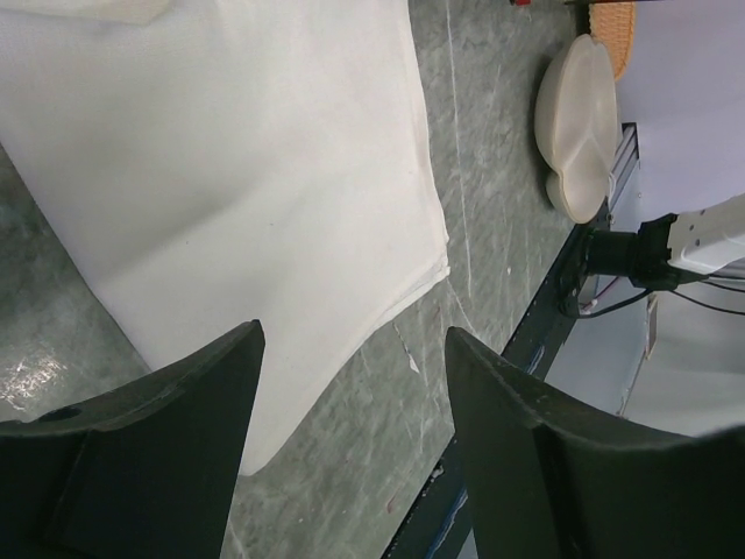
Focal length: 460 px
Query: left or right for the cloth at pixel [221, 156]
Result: left
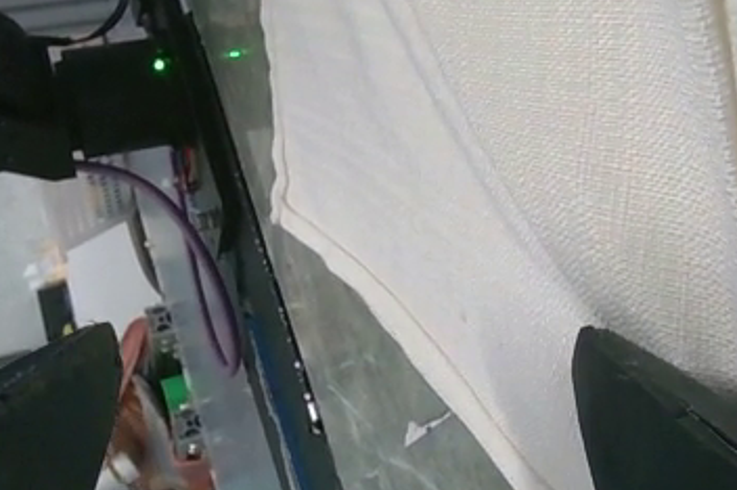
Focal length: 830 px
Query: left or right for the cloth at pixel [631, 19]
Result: right
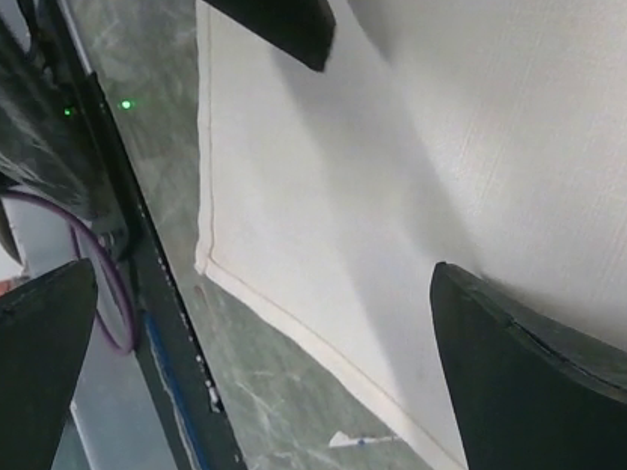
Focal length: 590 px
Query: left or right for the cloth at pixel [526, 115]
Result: right
